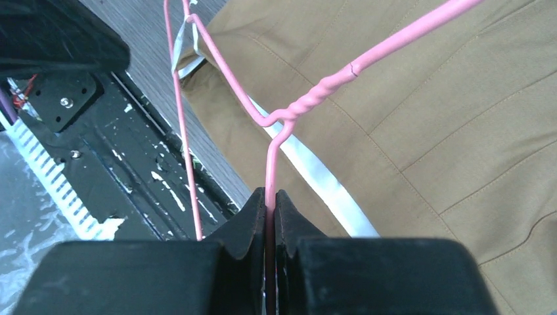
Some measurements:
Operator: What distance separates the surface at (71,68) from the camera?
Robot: approx. 11.5 cm
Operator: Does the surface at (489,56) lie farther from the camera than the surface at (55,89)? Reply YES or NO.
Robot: NO
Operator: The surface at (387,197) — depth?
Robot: approx. 21.4 cm
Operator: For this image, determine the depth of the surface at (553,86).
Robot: approx. 19.2 cm
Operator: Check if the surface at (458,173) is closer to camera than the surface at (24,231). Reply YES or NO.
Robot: YES
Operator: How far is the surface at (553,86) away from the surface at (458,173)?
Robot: approx. 8.3 cm
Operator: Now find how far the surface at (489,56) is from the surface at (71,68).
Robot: approx. 25.5 cm
